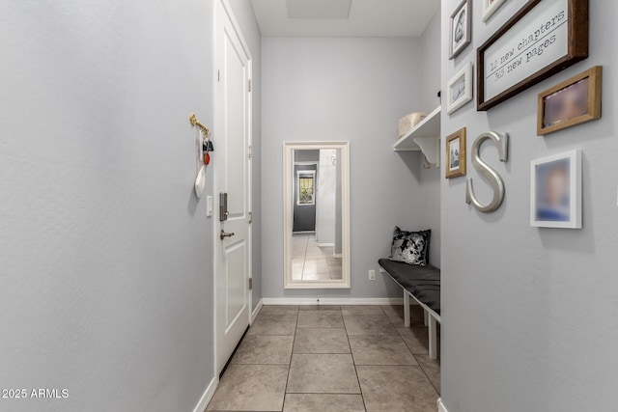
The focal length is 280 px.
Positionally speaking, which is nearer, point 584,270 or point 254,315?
point 584,270

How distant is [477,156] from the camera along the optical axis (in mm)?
1121

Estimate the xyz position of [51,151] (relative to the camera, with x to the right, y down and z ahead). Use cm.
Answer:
(-58, -12, 65)

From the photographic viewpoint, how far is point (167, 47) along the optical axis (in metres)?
1.17

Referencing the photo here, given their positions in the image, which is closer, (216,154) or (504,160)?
(504,160)

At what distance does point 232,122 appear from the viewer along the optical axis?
2062 mm

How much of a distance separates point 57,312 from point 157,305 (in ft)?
1.48

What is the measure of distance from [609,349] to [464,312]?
24.2 inches

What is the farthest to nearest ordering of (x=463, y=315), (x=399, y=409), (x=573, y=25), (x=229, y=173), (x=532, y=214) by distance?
(x=229, y=173), (x=399, y=409), (x=463, y=315), (x=532, y=214), (x=573, y=25)

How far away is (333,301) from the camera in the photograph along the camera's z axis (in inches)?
123

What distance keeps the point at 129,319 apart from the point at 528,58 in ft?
4.81

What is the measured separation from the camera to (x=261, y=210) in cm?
311

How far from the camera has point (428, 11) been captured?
272 cm

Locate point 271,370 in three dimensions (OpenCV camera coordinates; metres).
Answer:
(-0.24, 1.08, 1.87)

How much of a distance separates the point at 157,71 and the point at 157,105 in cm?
13

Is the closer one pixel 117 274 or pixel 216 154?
pixel 117 274

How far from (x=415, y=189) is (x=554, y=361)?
97.0 inches

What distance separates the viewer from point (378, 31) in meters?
3.00

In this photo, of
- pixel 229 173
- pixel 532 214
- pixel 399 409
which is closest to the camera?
pixel 532 214

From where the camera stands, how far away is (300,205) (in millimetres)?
3162

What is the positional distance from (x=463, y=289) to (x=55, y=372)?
138cm

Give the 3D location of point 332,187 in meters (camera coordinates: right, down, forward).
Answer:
(0.26, -0.20, 3.16)

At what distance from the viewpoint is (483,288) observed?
109 cm
